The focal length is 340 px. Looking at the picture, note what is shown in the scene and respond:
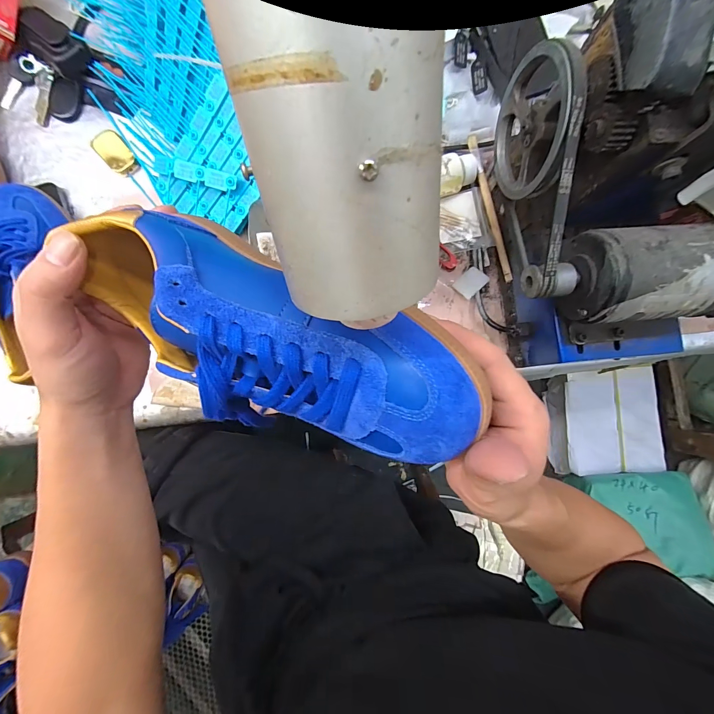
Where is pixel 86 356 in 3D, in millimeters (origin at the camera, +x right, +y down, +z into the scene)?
(-161, 0, 202)

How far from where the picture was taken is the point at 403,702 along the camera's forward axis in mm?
251

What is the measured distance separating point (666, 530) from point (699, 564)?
0.108m

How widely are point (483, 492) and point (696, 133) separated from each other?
300mm

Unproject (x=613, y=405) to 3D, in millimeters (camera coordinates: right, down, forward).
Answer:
(787, 148, 1044)

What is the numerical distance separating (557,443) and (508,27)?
3.546 feet

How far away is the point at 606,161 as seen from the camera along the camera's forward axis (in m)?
0.294

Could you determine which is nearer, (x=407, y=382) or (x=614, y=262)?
(x=407, y=382)

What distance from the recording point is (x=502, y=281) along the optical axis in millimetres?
464

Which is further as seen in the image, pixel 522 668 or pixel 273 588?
pixel 273 588

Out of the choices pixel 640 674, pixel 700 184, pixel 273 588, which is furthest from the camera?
pixel 273 588

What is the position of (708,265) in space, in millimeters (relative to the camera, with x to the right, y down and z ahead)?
(305, -80, 295)

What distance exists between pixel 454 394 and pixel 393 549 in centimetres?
35.3

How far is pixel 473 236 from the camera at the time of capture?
0.453 metres

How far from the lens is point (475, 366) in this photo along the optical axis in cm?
15.8

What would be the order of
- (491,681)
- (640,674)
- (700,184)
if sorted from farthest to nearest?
(700,184) → (491,681) → (640,674)

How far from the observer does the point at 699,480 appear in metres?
1.106

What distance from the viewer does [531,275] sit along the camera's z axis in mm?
323

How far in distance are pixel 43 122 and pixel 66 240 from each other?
46.4 cm

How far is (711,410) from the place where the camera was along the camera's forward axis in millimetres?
1074

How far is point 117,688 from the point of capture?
9.37 inches

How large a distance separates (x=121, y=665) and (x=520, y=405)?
32.8 centimetres

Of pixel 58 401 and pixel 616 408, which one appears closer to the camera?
pixel 58 401
